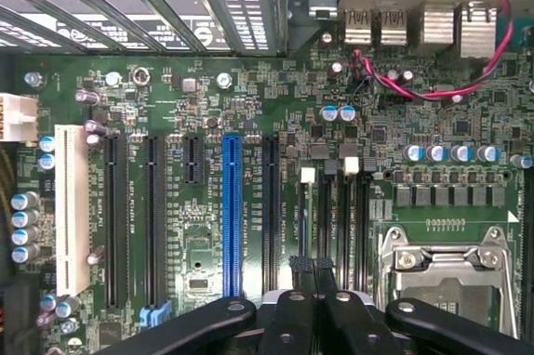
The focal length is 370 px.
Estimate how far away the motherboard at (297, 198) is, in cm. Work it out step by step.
Actual size ≈ 26.7 cm
Opposite edges: (35, 209), (525, 190)
Size in the image = √((525 − 35)² + (209 − 190)²) = 490 px
Distance = focal length × actual size ÷ size in the image = 370 × 26.7 ÷ 490 = 20.2 cm
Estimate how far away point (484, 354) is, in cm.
8.0
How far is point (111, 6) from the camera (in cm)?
12.8
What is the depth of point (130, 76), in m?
0.194
